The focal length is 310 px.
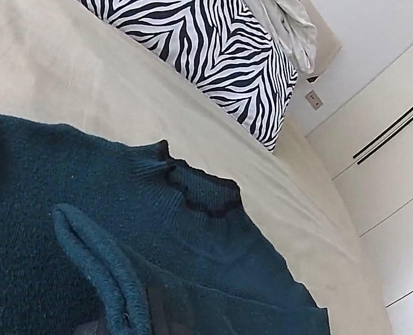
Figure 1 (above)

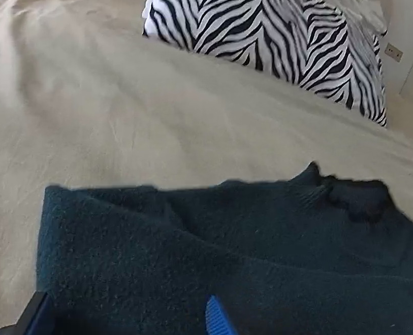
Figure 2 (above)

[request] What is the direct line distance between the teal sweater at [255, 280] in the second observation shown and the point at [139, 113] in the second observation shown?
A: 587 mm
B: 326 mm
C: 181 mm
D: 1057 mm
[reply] C
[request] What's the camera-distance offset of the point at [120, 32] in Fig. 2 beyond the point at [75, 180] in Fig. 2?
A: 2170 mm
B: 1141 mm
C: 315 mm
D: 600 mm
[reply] C
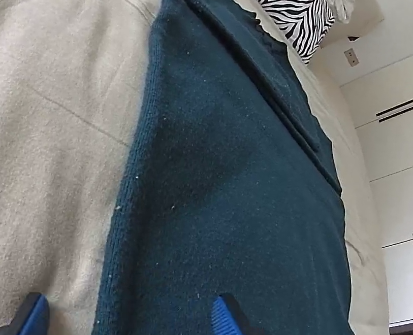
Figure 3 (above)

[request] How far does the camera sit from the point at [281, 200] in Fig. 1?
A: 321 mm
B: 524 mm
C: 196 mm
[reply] B
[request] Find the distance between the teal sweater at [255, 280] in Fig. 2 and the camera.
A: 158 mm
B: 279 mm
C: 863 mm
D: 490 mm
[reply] A
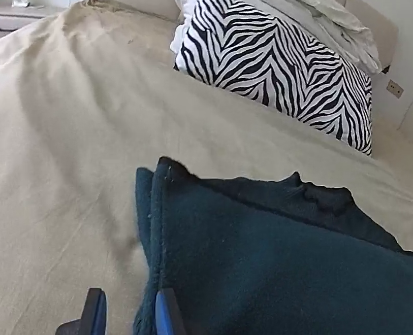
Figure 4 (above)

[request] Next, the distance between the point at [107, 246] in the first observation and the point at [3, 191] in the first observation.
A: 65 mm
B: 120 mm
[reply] A
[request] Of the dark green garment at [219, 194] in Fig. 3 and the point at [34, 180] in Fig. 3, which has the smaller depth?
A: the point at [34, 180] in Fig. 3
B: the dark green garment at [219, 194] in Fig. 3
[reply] A
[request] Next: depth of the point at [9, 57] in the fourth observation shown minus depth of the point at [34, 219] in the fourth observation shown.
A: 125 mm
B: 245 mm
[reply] B
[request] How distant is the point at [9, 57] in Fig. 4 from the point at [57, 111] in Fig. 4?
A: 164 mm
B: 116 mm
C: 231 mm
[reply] C
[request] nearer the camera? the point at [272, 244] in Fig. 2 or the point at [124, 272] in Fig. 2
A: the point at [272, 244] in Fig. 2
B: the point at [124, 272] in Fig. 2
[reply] B
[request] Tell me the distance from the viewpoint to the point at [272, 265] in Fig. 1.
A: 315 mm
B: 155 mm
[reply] A
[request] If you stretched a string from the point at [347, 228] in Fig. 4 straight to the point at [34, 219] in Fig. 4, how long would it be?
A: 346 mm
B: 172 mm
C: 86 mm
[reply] A
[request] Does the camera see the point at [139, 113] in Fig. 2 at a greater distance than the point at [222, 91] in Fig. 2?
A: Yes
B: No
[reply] B
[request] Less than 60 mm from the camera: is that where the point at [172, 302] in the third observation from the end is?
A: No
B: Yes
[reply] A
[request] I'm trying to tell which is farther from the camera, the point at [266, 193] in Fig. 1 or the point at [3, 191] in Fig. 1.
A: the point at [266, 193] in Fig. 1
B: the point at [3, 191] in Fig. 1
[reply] A
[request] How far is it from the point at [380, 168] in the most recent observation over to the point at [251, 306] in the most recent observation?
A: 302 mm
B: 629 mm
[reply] B
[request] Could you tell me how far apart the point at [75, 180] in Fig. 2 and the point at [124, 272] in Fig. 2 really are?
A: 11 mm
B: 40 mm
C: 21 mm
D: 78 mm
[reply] D
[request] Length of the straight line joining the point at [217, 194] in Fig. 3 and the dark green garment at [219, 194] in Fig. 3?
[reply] 3 mm.
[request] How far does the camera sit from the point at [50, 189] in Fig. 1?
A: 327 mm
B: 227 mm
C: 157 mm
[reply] C
